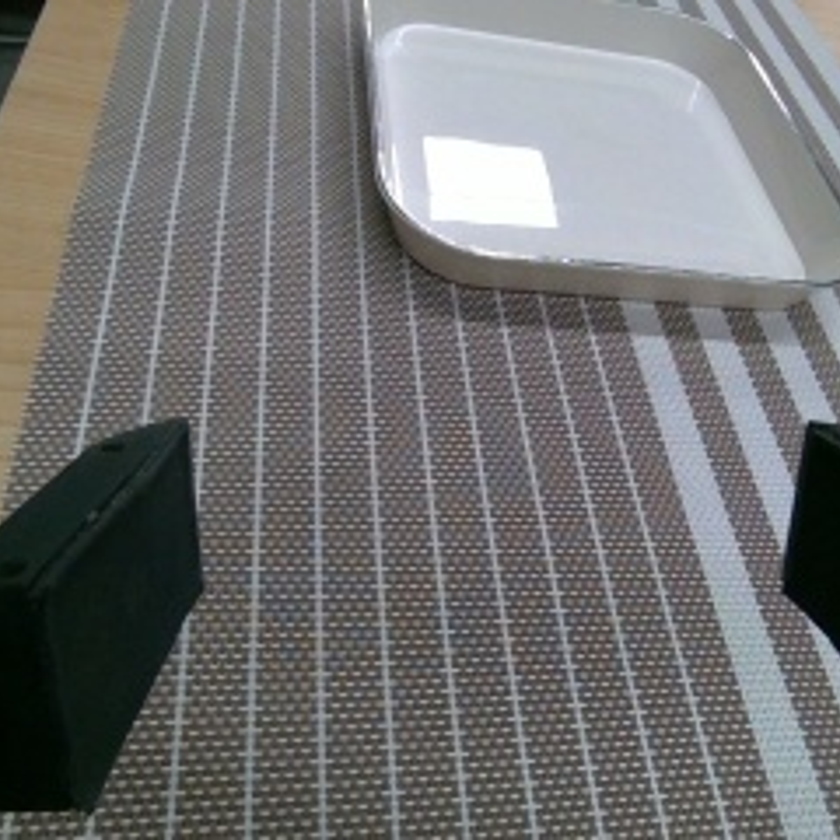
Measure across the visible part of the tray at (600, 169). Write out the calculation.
Physical span ≈ 15.1 cm
Edge pixels: (377, 132), (817, 165)
Span in pixels = √((817 - 377)² + (165 - 132)²) = 441 px
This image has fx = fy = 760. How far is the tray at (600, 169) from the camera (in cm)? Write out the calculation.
Depth = focal length × physical span / span in pixels = 760 × 15.1 / 441 = 26.0 cm
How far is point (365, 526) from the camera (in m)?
0.167
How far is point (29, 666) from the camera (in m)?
0.062
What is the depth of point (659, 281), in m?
0.217
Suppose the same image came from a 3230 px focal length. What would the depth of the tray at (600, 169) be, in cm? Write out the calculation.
Depth = focal length × physical span / span in pixels = 3230 × 15.1 / 441 = 110.6 cm
